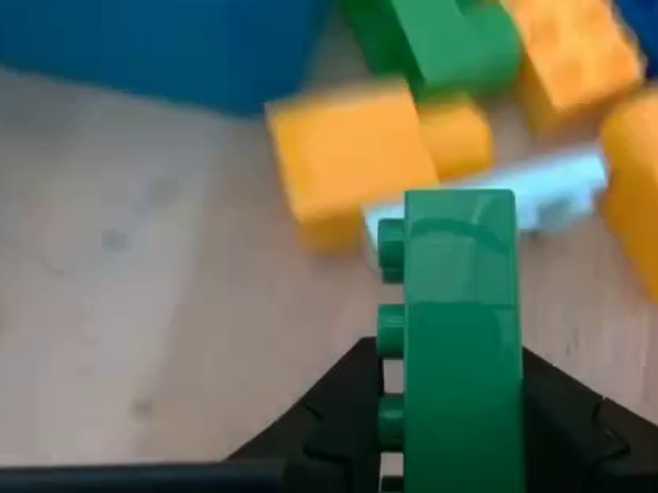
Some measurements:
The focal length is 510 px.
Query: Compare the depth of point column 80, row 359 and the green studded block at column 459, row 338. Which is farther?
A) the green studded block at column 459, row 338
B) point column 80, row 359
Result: B
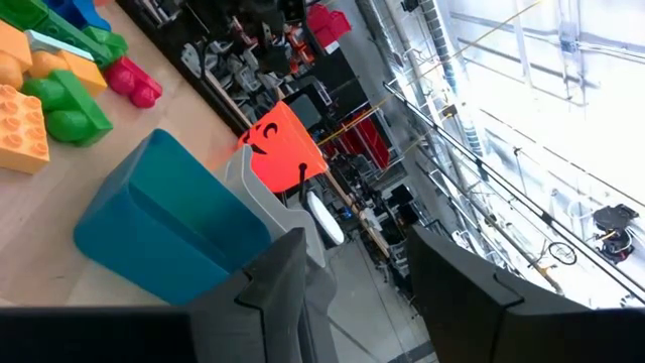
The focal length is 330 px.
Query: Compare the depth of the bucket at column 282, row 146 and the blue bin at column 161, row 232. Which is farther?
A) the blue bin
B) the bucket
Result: B
